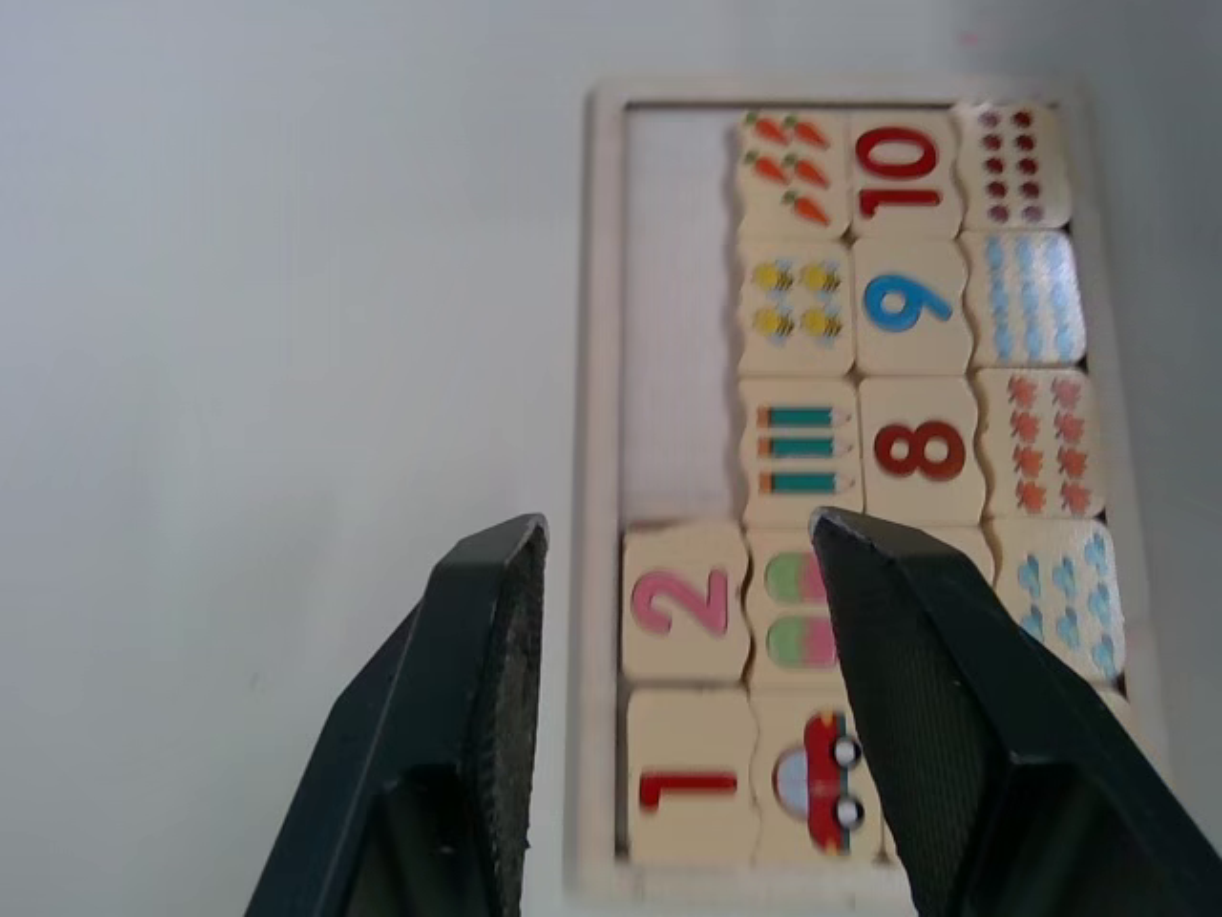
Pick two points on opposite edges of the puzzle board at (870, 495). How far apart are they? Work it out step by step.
Actual size ≈ 13.1 cm
Edge pixels: (579, 495), (1133, 495)
Apparent size = 1133 − 579 = 554 px
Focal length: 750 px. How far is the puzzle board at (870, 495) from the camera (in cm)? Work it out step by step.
Depth = focal length × actual size / apparent size = 750 × 13.1 / 554 = 17.7 cm
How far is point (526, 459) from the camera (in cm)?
17.8
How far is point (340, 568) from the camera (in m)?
0.173
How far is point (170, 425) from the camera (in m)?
0.180
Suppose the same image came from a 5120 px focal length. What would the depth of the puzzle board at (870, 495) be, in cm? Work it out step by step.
Depth = focal length × actual size / apparent size = 5120 × 13.1 / 554 = 121.1 cm
